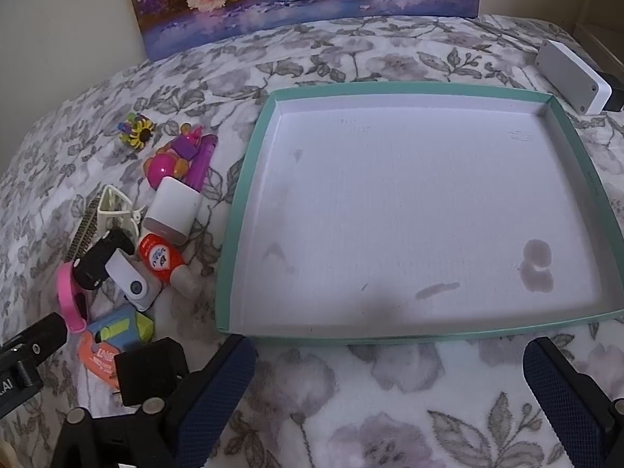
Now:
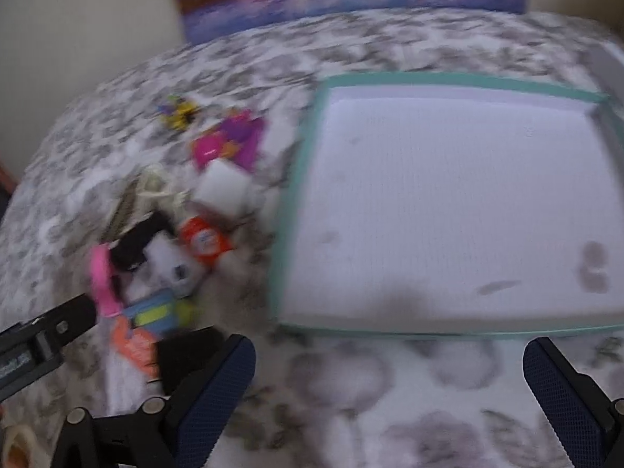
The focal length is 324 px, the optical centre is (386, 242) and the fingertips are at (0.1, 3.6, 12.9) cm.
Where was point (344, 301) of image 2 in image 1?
[288, 310]
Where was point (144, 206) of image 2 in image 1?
[105, 224]
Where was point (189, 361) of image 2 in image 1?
[152, 372]
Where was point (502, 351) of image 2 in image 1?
[443, 353]
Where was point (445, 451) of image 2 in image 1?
[392, 452]
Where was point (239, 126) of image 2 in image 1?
[190, 143]
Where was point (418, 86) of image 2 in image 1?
[363, 96]
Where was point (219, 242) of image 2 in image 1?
[171, 258]
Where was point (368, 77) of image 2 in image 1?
[313, 89]
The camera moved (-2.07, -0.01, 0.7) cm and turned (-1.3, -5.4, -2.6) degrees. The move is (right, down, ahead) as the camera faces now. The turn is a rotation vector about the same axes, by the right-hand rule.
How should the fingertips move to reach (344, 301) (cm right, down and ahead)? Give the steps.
Match in image 1: (288, 310)
Lens distortion: too large to triangulate
Estimated depth ~ 20.7 cm
Right of the camera = (x - centre x) * depth / focal length = (344 - 386) * 20.7 / 324 = -2.7 cm
Down from the camera = (y - centre y) * depth / focal length = (301 - 242) * 20.7 / 324 = 3.8 cm
From the fingertips = (right, down, depth) - fingertips = (-2.7, 3.8, 20.7) - (0.1, 3.6, 12.9) = (-2.8, 0.2, 7.8) cm
Between the fingers? no
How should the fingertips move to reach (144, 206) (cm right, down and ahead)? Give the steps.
Match in image 1: (105, 224)
Lens distortion: too large to triangulate
Estimated depth ~ 22.7 cm
Right of the camera ~ -21.5 cm
Down from the camera ~ -3.2 cm
From the fingertips = (right, down, depth) - fingertips = (-21.5, -3.2, 22.7) - (0.1, 3.6, 12.9) = (-21.6, -6.8, 9.8) cm
Between the fingers? no
